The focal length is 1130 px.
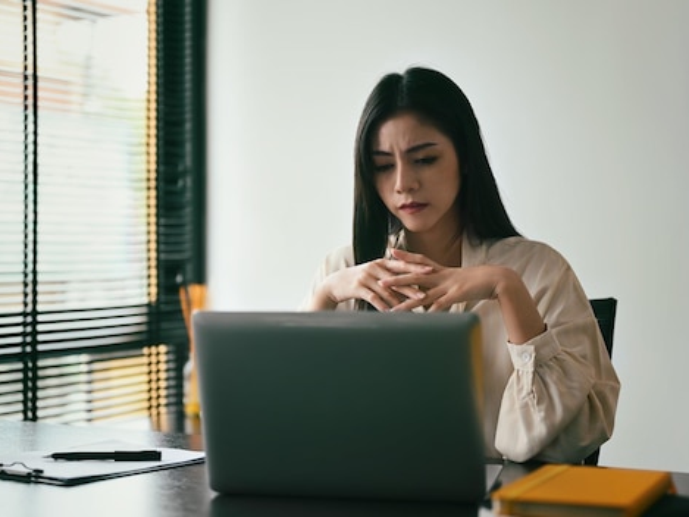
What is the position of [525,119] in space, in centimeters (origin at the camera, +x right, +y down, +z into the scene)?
(56, -43, 355)

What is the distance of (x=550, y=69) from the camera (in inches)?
138

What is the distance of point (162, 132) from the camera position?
421 centimetres

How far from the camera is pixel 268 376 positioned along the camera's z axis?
156 cm

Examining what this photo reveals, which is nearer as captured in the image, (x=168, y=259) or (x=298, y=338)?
(x=298, y=338)

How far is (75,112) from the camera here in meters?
3.82

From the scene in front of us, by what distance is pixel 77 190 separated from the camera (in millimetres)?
3843

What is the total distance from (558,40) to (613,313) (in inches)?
49.4

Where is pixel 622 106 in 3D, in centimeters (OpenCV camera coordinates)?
(82, -45, 338)

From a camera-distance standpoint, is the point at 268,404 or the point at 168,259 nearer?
the point at 268,404

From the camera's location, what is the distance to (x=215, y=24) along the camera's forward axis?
431 centimetres

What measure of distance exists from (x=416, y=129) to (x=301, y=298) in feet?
5.46

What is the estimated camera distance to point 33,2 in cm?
363

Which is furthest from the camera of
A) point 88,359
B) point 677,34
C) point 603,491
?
point 88,359

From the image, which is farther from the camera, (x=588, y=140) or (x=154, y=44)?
(x=154, y=44)

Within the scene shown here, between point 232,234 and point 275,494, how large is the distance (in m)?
2.73

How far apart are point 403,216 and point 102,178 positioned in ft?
5.79

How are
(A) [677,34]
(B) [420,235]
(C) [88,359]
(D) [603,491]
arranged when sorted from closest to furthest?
1. (D) [603,491]
2. (B) [420,235]
3. (A) [677,34]
4. (C) [88,359]

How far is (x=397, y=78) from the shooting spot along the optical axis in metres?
2.54

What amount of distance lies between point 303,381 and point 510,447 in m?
0.68

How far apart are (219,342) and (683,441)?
2119mm

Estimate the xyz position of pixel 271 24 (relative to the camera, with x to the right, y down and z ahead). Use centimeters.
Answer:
(-27, -86, 413)

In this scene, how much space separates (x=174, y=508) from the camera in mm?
1546
